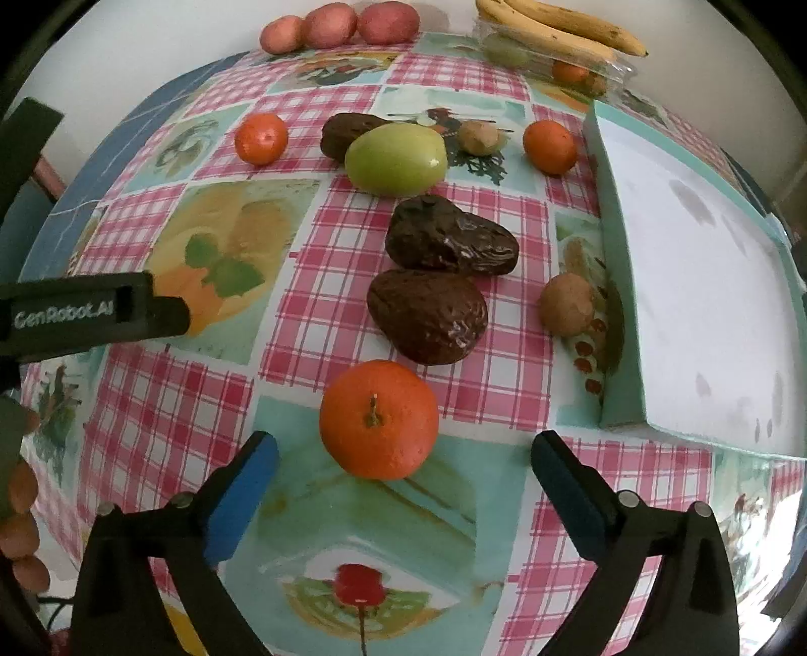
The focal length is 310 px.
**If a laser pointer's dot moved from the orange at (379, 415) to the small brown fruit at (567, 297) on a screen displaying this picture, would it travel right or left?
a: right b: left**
a: right

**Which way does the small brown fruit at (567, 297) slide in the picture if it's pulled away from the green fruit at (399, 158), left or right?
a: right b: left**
a: right

